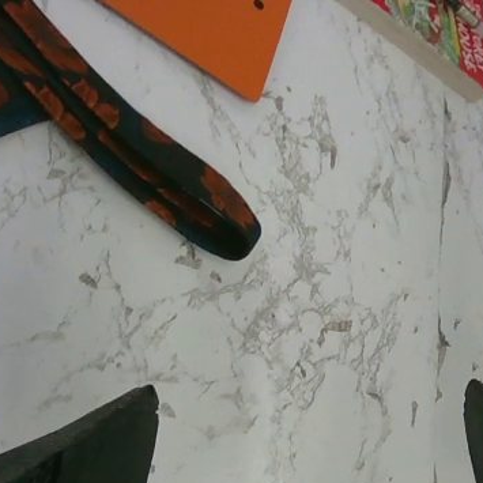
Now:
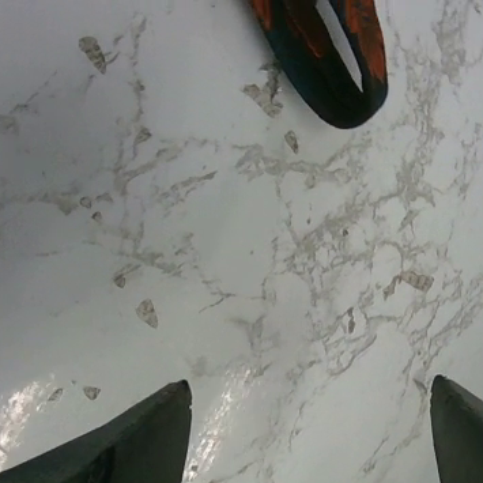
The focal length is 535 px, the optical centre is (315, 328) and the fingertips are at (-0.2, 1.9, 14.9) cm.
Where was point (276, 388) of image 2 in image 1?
[267, 430]
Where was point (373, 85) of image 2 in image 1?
[246, 230]
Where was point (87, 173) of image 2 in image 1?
[106, 344]
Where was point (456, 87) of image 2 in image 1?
[311, 196]
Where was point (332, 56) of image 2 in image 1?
[219, 221]
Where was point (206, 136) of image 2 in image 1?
[163, 296]
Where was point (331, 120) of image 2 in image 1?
[231, 257]
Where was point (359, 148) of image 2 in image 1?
[261, 262]
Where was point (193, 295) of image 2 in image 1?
[190, 390]
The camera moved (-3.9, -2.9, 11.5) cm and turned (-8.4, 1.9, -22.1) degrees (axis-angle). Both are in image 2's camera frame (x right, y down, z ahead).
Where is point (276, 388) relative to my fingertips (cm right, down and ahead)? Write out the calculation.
Same point in image 1: (267, 430)
Lens distortion: small
Corrected for the turn = (267, 430) rotated by (8.4, -1.9, 22.1) degrees = (231, 324)
Shift in y = 324 - 388 = -64 px
Pixels from centre = 324 - 328 = -4 px
Depth = (focal length · move down - pixels from centre · move ahead) / shift = (535 · (-2.9) - (-4) · 11.5) / (-64) = (-1551.5 - (-46)) / (-64) = -1505.5 / (-64) = 23.5 cm
Right of the camera = (x - centre x) · depth / focal length = (276 - 315) · 23.5 / 535 = -1.7 cm
Down from the camera = (y - centre y) · depth / focal length = (388 - 328) · 23.5 / 535 = 2.6 cm
Offset = (right, down, depth) - fingertips = (-1.7, 2.6, 23.5) - (-0.2, 1.9, 14.9) = (-1.5, 0.7, 8.6) cm
Between the fingers? no
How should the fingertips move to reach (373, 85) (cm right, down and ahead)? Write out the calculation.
Same point in image 1: (246, 230)
Lens distortion: small
Corrected for the turn = (246, 230) rotated by (8.4, -1.9, 22.1) degrees = (284, 124)
Shift in x = 284 - 373 = -89 px
Pixels from centre = 284 - 315 = -31 px
Depth = (focal length · move right - pixels from centre · move ahead) / shift = (535 · (-3.9) - (-31) · 11.5) / (-89) = (-2086.5 - (-356.5)) / (-89) = -1730 / (-89) = 19.4 cm
Right of the camera = (x - centre x) · depth / focal length = (373 - 315) · 19.4 / 535 = 2.1 cm
Down from the camera = (y - centre y) · depth / focal length = (85 - 328) · 19.4 / 535 = -8.8 cm
Offset = (right, down, depth) - fingertips = (2.1, -8.8, 19.4) - (-0.2, 1.9, 14.9) = (2.3, -10.7, 4.5) cm
Between the fingers? no
